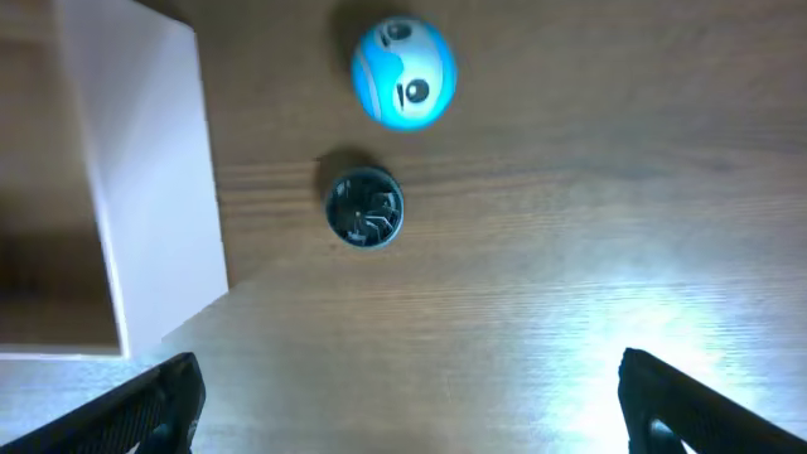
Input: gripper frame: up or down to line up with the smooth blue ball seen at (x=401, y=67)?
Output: up
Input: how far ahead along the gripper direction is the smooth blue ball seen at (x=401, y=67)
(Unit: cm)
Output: 15
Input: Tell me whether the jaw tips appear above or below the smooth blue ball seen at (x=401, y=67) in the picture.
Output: below
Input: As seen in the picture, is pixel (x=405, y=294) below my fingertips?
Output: no
